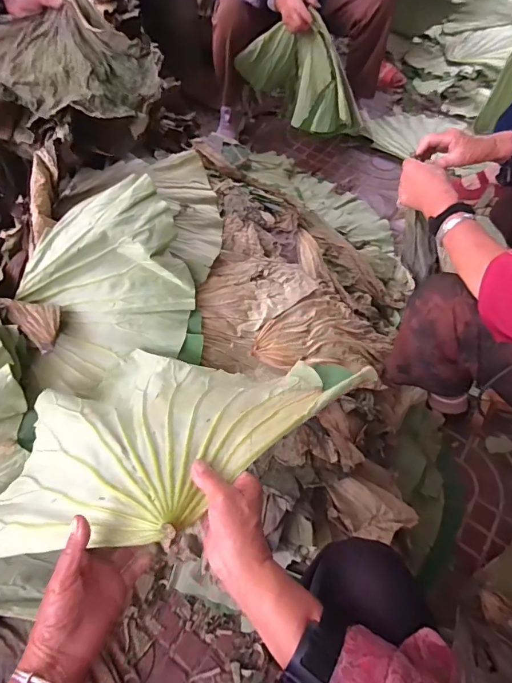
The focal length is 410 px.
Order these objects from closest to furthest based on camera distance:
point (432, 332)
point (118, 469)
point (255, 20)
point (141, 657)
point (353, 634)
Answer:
point (353, 634) → point (118, 469) → point (432, 332) → point (141, 657) → point (255, 20)

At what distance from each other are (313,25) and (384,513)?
1163mm

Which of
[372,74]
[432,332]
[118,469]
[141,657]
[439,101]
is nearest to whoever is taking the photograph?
[118,469]

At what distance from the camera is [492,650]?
63.1cm

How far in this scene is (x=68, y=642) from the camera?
1.137ft

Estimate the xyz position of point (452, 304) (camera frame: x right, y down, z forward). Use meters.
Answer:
(0.277, -0.053, 0.591)

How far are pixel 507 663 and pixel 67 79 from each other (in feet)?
3.751

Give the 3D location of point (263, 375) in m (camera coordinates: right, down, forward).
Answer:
(0.011, 0.057, 0.714)

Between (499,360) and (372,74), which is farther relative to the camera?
(372,74)

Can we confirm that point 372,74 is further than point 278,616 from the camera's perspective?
Yes

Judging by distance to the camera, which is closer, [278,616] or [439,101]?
[278,616]

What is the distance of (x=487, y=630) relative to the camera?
0.653 metres

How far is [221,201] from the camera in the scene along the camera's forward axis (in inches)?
30.97

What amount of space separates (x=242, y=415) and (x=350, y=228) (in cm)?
93.6

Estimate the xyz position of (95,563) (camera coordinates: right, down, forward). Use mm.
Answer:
(-159, 217, 405)

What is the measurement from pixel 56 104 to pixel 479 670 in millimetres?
1103

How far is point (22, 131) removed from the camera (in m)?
0.742

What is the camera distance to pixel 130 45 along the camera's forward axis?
0.701 metres

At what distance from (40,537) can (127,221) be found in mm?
451

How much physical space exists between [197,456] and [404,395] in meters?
0.543

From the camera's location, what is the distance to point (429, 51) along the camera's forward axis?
6.157 ft

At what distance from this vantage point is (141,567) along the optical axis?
16.96 inches

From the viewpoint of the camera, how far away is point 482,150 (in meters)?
0.722
